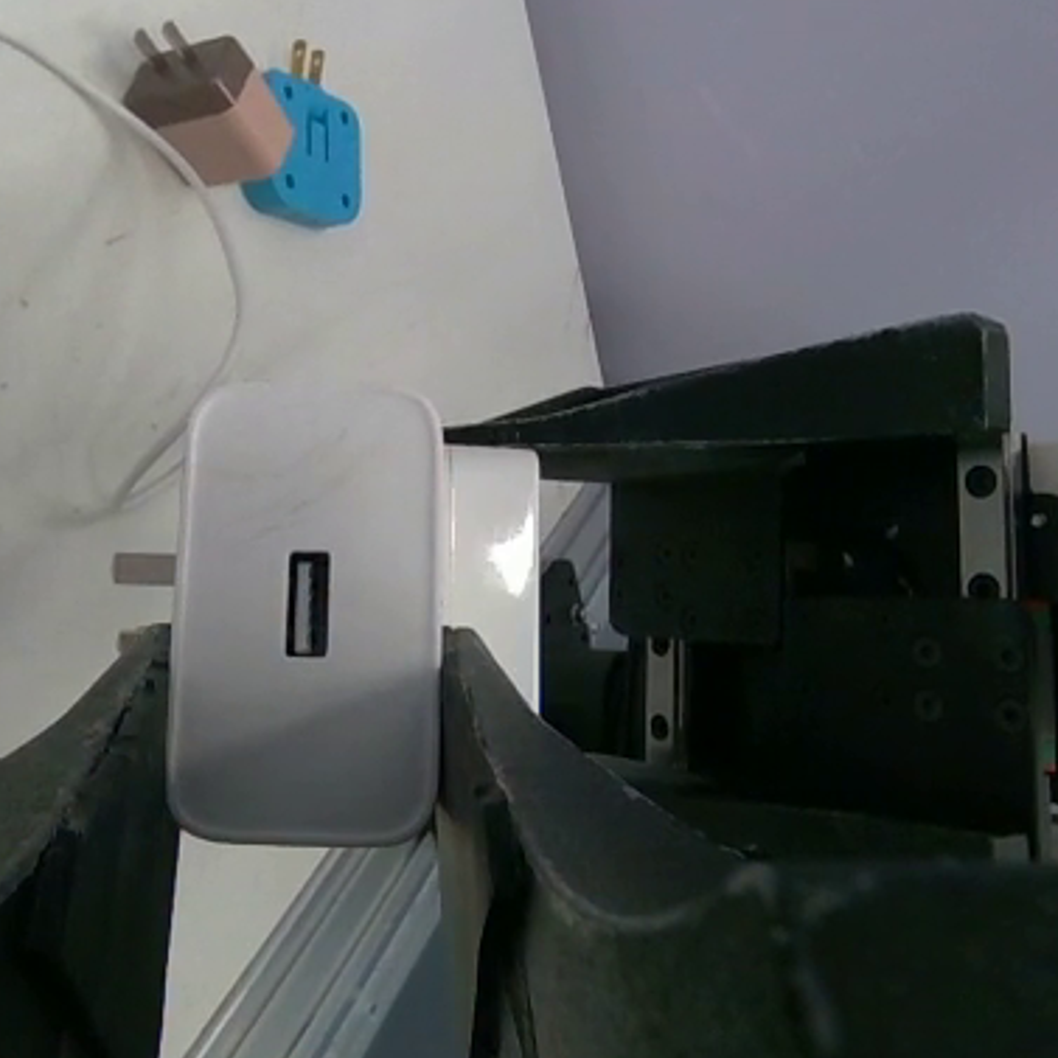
In the robot's view, is the white adapter located at (312,529) wider than 0.06m? Yes or no?
no
Assuming the USB port stays put, should the brown adapter located at (200,94) be carried down or up in the picture to reach it?
down
Does the brown adapter located at (200,94) measure narrower than 0.091m? Yes or no?
yes
To drag the white adapter located at (312,529) across to the brown adapter located at (200,94), does it go up or down in the image?
up
